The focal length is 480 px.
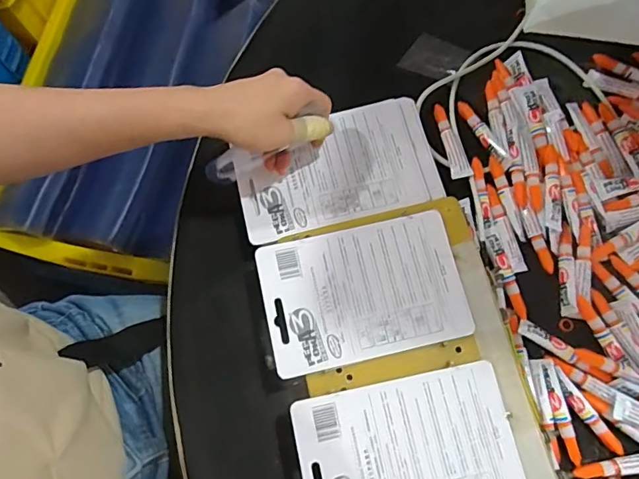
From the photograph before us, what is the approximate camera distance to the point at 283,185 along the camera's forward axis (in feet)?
1.440

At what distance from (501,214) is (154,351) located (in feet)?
1.211

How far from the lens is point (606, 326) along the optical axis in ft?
1.372

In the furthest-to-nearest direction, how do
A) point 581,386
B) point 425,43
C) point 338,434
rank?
point 425,43, point 581,386, point 338,434

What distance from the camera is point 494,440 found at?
1.208 ft

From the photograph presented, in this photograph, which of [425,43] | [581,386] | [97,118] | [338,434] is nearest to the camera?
[97,118]

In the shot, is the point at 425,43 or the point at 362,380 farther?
the point at 425,43

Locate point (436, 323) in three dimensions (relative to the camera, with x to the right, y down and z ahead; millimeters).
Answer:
(96, 69, 392)

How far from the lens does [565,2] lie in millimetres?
318

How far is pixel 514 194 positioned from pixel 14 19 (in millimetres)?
672

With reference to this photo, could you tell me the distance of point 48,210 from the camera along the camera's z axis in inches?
22.67

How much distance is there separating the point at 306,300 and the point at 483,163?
0.218 meters

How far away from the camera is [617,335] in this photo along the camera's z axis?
0.416 m

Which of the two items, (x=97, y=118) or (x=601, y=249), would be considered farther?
(x=601, y=249)

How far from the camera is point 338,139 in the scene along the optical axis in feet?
1.479

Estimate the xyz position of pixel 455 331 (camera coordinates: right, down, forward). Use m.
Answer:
(0.111, 0.075, 0.389)

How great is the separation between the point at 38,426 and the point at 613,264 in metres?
0.461

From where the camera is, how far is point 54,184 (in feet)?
1.883

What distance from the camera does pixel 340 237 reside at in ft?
1.353

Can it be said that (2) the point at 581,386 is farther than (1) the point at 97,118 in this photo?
Yes

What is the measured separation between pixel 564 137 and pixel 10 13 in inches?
27.38

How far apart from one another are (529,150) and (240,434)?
37.4cm

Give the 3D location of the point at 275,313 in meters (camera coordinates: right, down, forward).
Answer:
(-0.036, 0.061, 0.395)
